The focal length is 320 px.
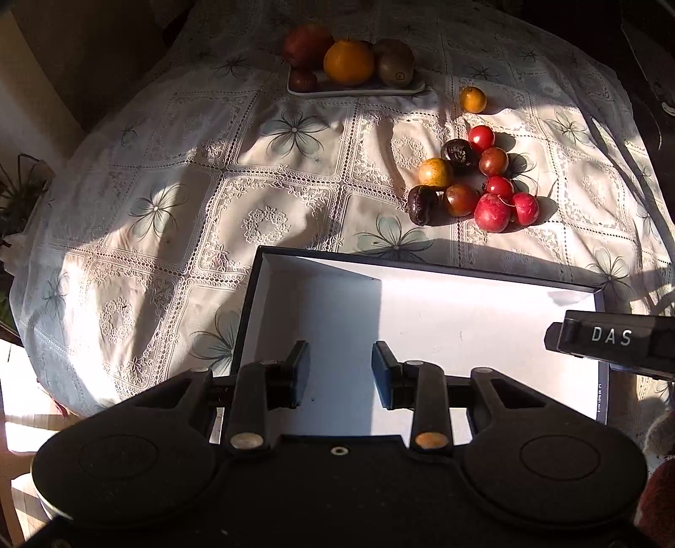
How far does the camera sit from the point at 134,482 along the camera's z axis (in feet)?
0.129

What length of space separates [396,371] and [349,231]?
0.726 ft

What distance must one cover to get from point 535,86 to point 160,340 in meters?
0.673

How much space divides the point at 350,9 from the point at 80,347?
790mm

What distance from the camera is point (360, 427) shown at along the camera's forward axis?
0.237 m

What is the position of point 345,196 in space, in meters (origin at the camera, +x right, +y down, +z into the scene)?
(0.006, -0.081, 0.318)

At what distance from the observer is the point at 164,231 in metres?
0.285

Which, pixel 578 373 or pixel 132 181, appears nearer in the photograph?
pixel 578 373

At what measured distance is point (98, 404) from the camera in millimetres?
244

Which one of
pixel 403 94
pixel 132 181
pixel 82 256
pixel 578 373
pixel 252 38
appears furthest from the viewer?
pixel 252 38

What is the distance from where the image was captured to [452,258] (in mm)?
307

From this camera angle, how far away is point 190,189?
30.5 cm

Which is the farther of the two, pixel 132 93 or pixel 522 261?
pixel 132 93

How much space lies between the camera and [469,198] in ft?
0.990

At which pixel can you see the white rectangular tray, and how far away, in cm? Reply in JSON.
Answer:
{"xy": [418, 89], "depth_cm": 36.2}

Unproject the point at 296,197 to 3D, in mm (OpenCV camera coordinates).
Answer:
(-45, -81, 317)

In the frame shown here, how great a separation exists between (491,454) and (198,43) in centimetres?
72.1

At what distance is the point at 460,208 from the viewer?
30.6 cm
